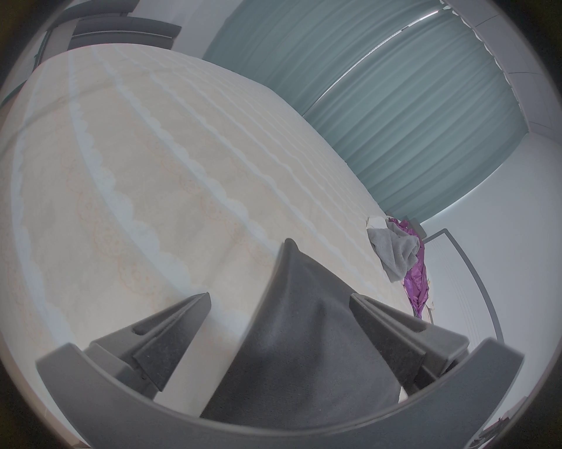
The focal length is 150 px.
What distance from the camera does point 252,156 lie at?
0.204 metres

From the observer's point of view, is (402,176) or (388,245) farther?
(402,176)

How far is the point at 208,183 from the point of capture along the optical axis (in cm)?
13.4

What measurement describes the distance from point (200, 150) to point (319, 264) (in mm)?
182

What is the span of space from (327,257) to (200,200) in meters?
0.164

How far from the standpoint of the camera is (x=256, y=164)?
0.200 metres

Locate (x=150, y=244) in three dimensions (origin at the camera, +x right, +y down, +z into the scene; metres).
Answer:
(-0.083, 0.012, 0.078)

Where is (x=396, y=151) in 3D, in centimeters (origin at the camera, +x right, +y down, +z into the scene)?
(108.4, -69.0, 112.2)

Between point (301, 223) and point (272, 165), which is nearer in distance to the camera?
point (301, 223)

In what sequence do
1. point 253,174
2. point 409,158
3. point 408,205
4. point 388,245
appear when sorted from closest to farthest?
1. point 253,174
2. point 388,245
3. point 409,158
4. point 408,205

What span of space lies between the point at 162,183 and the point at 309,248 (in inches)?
6.47

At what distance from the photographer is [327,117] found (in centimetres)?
120.9

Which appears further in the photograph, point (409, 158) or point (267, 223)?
point (409, 158)

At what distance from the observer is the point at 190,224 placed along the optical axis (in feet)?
0.342

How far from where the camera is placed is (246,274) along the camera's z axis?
112 millimetres

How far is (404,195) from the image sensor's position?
129.8 centimetres

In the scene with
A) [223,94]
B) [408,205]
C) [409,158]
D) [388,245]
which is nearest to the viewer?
[223,94]

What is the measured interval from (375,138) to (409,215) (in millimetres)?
928

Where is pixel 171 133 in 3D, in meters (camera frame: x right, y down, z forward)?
(-0.120, -0.100, 0.128)

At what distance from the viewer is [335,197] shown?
0.359 m

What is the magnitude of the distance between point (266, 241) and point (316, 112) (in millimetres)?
1566

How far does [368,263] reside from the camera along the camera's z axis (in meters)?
0.285

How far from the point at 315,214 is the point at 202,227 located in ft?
0.563
